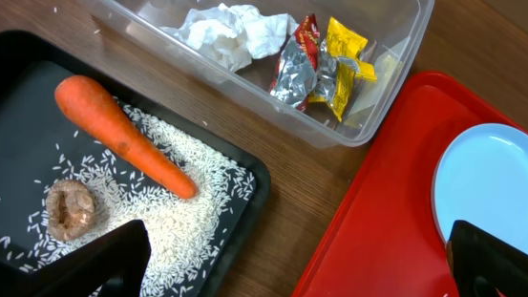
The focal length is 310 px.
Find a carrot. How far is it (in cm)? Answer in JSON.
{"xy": [89, 107], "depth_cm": 26.4}
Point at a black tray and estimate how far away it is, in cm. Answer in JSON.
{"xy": [34, 64], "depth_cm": 29.4}
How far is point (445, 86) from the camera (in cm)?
38.4
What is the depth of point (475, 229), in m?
0.083
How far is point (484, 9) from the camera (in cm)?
43.8
